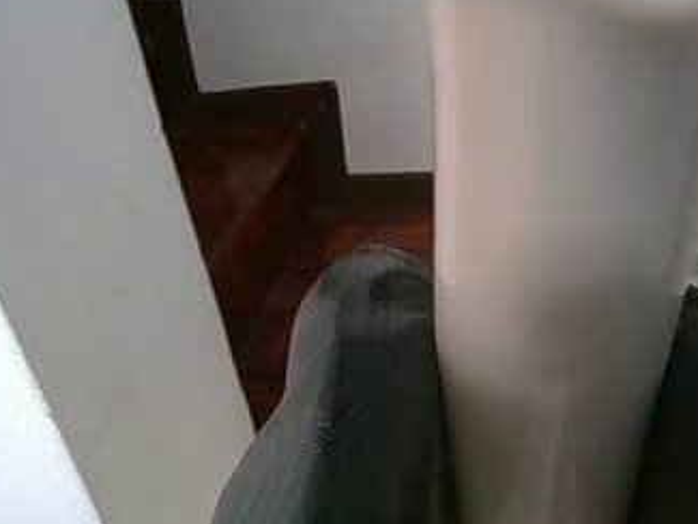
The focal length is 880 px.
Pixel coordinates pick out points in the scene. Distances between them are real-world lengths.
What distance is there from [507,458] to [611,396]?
0.011 metres

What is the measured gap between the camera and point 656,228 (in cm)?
6.1

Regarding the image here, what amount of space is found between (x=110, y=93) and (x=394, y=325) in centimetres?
35.0

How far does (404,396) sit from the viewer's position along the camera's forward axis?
7.0 centimetres

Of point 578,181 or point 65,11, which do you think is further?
point 65,11

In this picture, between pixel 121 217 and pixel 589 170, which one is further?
pixel 121 217

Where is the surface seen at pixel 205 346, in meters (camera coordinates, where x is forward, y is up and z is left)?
(0.488, -0.046, 0.077)

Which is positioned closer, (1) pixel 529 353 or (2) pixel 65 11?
(1) pixel 529 353

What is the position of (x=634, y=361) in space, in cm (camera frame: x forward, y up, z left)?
(6.9, -0.8, -2.3)

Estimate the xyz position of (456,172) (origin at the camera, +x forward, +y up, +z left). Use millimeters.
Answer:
(63, 7, -8)

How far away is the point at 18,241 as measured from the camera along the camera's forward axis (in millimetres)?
340

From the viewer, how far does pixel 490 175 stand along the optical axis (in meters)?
0.061

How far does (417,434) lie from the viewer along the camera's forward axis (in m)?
0.068

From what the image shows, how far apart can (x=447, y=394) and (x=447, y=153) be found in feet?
0.074

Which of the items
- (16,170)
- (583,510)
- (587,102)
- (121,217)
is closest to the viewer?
(587,102)

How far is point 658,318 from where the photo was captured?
6.7cm

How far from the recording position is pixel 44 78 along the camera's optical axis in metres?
0.354

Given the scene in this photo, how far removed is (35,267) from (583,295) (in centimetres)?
31.7

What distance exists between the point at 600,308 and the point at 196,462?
1.422 feet

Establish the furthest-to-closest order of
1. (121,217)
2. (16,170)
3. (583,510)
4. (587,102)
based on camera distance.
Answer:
(121,217) > (16,170) > (583,510) > (587,102)

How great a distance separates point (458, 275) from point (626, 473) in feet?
0.090

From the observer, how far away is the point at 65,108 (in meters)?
0.367

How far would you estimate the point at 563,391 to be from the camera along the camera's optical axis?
0.227 feet
